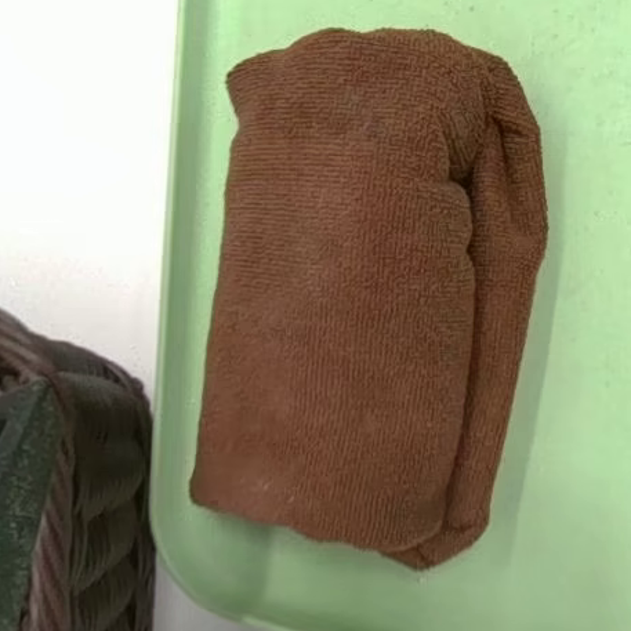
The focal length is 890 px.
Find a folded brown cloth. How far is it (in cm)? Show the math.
Location: (362, 290)
Endpoints: (351, 546), (398, 29)
Size in the image = sqrt((398 - 351)**2 + (546 - 29)**2) = 519 px
True size ~ 12.6 cm
Distance = focal length * true size / size in the image = 890 * 12.6 / 519 = 21.6 cm
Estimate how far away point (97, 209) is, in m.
0.319
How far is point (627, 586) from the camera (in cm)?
25.0
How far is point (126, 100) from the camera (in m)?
0.307
